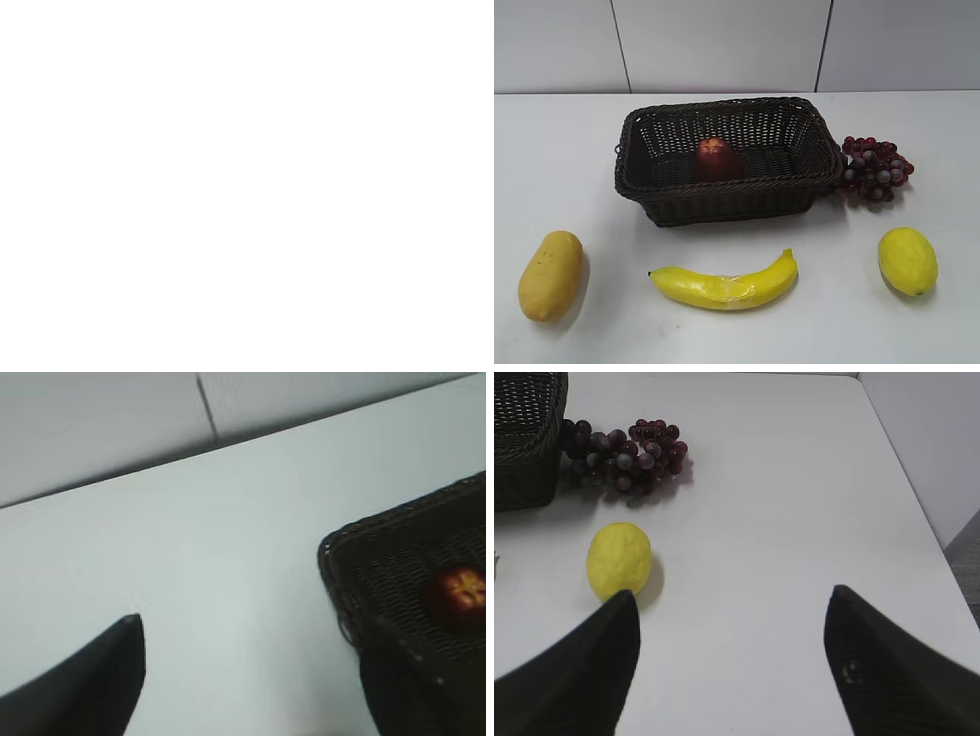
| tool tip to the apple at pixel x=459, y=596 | 34.8cm |
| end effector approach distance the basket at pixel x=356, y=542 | 31.6cm |
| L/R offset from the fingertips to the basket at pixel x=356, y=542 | Right by 13.2cm |
